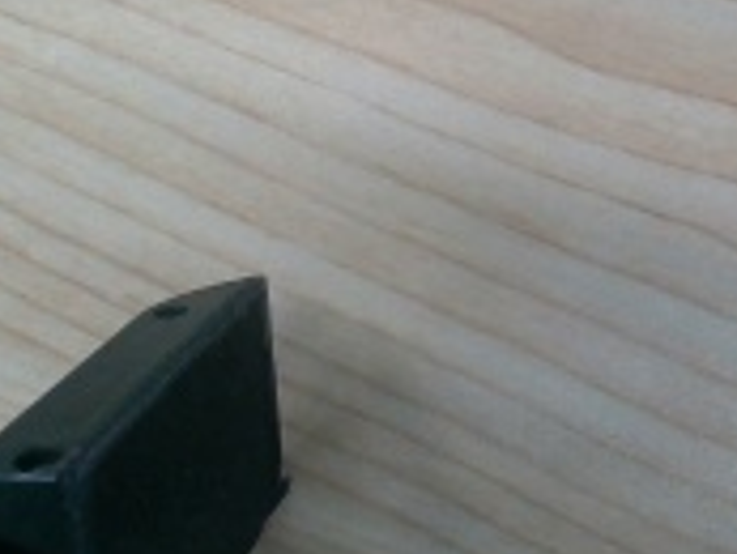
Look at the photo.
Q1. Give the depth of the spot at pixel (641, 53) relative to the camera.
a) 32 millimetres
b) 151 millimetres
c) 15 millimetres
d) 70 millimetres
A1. b) 151 millimetres

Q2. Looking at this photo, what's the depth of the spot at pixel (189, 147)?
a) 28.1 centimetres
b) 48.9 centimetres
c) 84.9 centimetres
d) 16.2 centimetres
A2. d) 16.2 centimetres

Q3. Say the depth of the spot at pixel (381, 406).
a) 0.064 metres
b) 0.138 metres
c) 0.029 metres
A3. b) 0.138 metres

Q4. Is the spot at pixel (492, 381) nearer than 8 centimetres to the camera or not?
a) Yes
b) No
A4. b) No

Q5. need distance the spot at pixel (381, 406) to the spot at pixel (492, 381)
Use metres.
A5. 0.017 metres

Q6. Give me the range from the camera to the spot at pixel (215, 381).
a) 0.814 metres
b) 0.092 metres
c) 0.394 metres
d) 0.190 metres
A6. b) 0.092 metres

